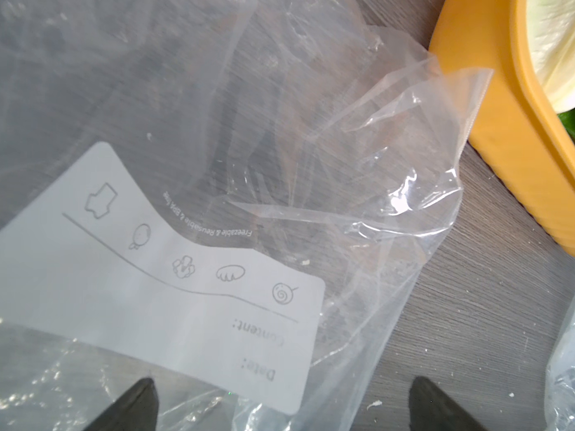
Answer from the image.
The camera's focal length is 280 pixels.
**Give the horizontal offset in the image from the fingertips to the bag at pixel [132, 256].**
Left: 7.5 centimeters.

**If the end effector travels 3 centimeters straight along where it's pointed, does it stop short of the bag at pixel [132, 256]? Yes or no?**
Yes.

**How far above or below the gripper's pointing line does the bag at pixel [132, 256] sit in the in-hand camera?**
Up: 1.6 centimeters.

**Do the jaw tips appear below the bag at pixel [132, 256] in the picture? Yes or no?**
Yes.

